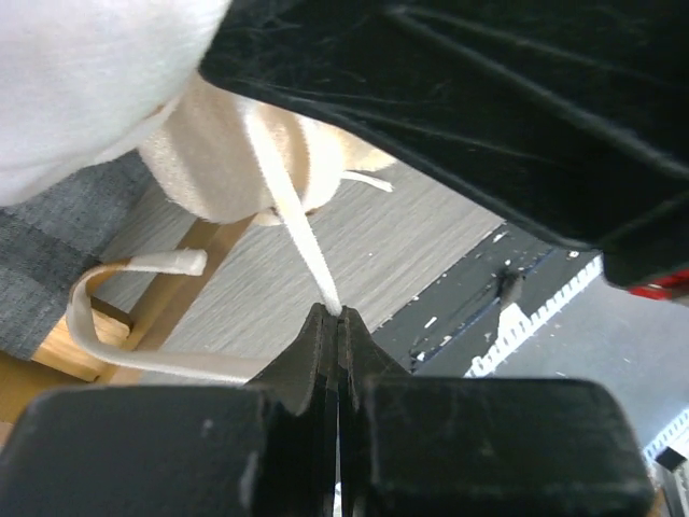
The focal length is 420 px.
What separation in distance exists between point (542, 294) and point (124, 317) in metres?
0.359

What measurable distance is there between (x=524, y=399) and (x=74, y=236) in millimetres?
194

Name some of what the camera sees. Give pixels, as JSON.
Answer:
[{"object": "white tie string", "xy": [305, 239]}]

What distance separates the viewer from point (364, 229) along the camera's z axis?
30.9cm

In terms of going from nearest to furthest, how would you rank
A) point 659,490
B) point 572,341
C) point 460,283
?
1. point 460,283
2. point 572,341
3. point 659,490

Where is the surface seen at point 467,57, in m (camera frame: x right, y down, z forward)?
(0.018, -0.029, 0.061)

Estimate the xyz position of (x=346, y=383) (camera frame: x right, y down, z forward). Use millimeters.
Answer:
(0, 23, 78)

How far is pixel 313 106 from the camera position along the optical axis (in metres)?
0.075

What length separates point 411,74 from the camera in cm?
6.7

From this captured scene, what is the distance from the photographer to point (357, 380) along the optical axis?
7.9cm

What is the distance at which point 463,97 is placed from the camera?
0.225 feet

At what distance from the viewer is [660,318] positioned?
1.633 ft

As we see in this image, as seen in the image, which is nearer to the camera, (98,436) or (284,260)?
(98,436)

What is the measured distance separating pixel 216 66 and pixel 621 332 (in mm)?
538

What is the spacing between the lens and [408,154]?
0.252 ft

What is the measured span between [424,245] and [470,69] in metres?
0.274

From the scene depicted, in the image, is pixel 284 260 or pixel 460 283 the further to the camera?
pixel 460 283

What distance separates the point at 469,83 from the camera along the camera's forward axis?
0.216 feet
